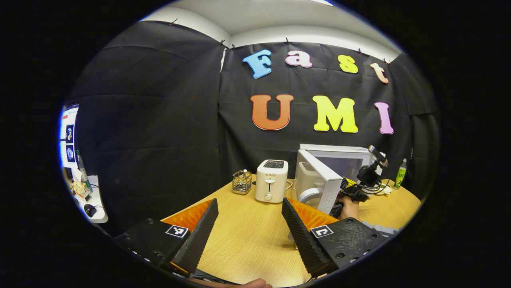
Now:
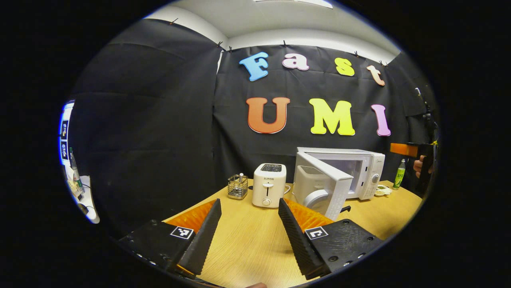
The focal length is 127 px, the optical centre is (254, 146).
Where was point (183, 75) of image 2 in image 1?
[187, 75]
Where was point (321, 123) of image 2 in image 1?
[324, 120]
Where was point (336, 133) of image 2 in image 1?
[339, 130]
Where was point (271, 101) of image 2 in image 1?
[275, 98]
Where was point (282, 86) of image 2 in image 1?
[285, 83]
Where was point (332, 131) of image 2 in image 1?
[335, 128]
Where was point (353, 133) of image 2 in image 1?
[355, 130]
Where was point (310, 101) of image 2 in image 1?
[314, 98]
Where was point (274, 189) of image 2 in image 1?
[275, 184]
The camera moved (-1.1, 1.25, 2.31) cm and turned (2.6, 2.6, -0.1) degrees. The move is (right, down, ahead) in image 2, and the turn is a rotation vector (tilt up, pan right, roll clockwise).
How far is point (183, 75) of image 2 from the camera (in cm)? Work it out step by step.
In image 1: (187, 75)
Lens distortion: too large to triangulate
Depth: about 62.3 cm
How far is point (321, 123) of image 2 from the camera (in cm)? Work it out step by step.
In image 1: (324, 120)
Lens distortion: too large to triangulate
Depth: about 77.8 cm
